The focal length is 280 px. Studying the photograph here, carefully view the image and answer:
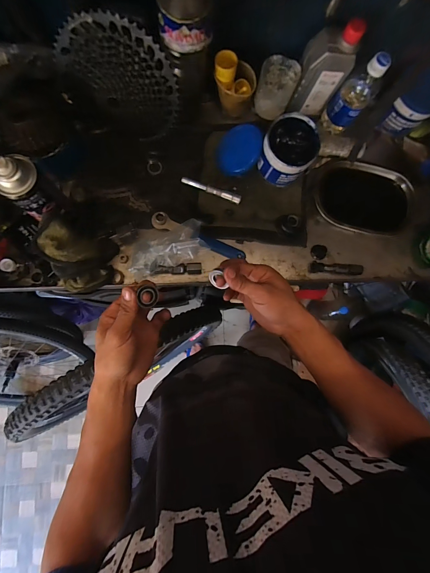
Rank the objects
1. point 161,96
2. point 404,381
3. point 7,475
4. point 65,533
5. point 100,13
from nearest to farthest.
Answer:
1. point 65,533
2. point 100,13
3. point 161,96
4. point 404,381
5. point 7,475

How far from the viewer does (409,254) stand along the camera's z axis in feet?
1.959

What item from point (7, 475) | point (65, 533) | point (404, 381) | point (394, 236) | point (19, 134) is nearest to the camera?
point (65, 533)

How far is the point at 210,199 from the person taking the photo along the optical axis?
569 mm

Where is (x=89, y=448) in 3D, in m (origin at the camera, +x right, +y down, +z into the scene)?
(-0.153, 0.198, 0.345)

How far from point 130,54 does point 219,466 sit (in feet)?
1.876

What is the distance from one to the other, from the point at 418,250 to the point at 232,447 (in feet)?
1.844

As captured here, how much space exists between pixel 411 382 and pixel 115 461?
3.254ft

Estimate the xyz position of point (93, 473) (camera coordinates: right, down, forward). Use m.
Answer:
(-0.147, 0.226, 0.340)

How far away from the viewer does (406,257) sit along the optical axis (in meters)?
0.598

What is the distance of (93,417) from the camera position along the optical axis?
0.348 meters

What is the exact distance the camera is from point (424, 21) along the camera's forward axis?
0.455 metres

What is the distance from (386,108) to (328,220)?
0.250 meters

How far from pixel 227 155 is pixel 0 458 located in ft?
5.246

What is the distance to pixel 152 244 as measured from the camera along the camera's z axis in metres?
0.512

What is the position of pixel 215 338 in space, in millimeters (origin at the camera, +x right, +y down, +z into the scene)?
(1, 259, 1395)

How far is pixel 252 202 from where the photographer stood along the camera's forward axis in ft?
1.904

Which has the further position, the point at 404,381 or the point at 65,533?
the point at 404,381

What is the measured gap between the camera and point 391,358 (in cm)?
102.3

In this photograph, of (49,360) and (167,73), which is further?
(49,360)

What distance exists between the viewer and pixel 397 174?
594 millimetres

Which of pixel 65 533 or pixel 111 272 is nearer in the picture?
pixel 65 533

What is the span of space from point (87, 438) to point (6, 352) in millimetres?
964
